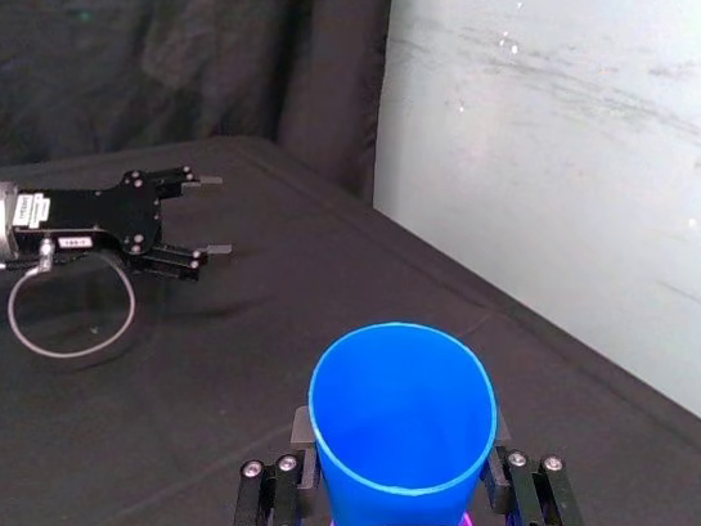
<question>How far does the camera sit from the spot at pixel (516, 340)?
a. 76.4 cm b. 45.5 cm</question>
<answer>b</answer>
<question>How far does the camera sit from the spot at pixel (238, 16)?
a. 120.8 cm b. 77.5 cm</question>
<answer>b</answer>
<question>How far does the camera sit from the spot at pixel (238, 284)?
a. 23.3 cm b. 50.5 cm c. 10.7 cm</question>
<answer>b</answer>
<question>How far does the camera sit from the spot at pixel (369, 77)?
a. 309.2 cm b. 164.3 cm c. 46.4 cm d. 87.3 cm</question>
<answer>d</answer>
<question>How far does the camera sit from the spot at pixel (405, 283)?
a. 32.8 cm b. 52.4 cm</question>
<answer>b</answer>
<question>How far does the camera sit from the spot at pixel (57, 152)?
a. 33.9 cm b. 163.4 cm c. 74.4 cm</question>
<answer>c</answer>
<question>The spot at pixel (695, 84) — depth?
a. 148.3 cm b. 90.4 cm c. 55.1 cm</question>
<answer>c</answer>
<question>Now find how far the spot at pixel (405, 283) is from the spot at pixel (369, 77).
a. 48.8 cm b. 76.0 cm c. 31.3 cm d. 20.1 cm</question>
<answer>a</answer>
